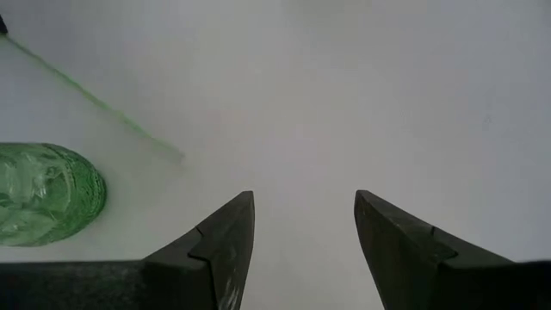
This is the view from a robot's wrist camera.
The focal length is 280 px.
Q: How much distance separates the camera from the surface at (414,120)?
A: 269 mm
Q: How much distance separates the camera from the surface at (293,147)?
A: 262 mm
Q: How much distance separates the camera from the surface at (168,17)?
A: 284 mm
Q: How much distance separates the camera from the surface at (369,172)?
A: 259 mm
